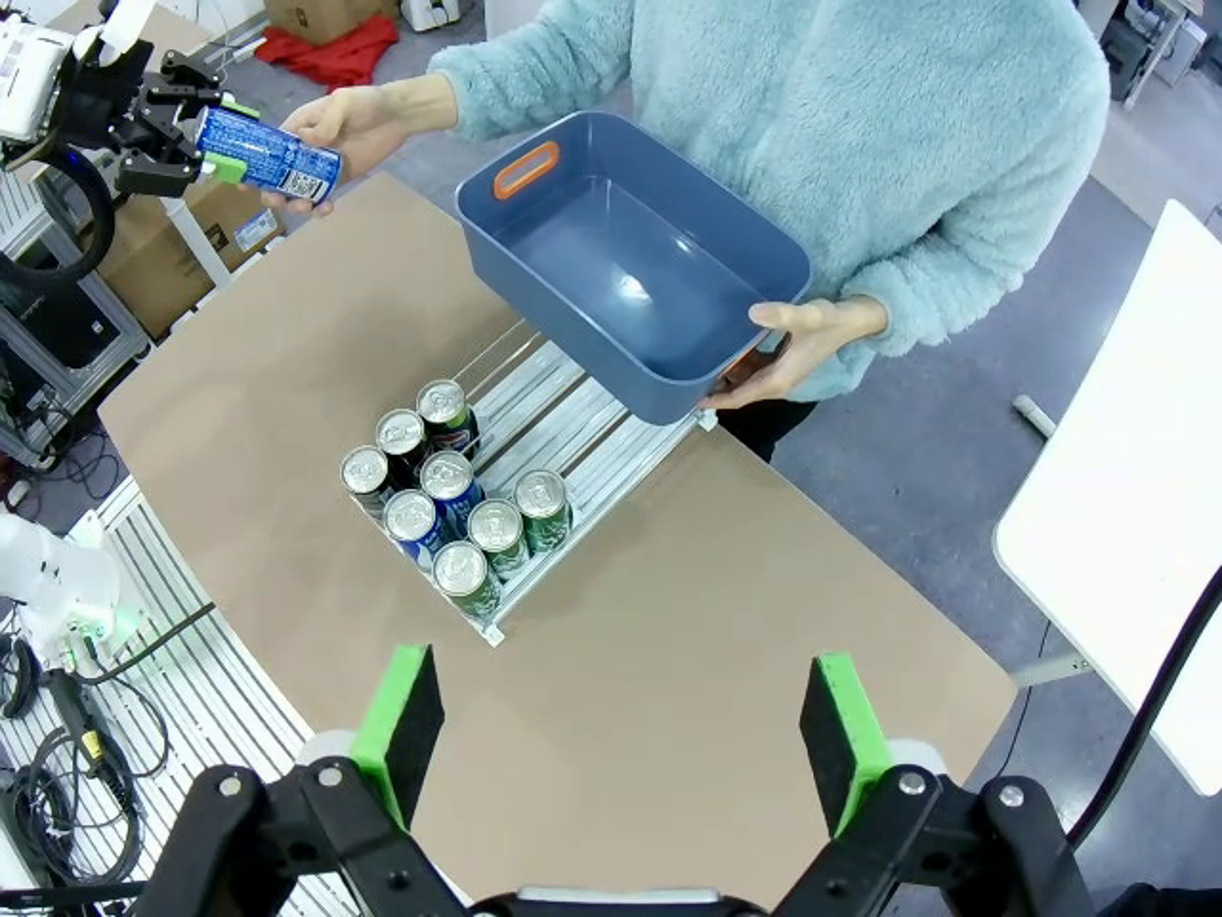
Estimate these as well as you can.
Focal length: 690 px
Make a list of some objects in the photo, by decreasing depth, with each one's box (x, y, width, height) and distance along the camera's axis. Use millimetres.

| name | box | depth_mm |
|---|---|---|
| red cloth | [256, 15, 143, 77] | 2313 |
| cardboard box | [99, 181, 185, 157] | 1659 |
| white metal rack | [454, 323, 262, 323] | 832 |
| white metal rack | [0, 478, 359, 439] | 809 |
| white table | [995, 201, 227, 594] | 803 |
| black soda can | [416, 380, 63, 78] | 705 |
| black soda can | [376, 409, 56, 80] | 683 |
| black soda can | [340, 445, 53, 77] | 667 |
| green soda can | [514, 470, 57, 84] | 645 |
| green soda can | [468, 499, 61, 82] | 632 |
| green soda can | [433, 541, 67, 80] | 615 |

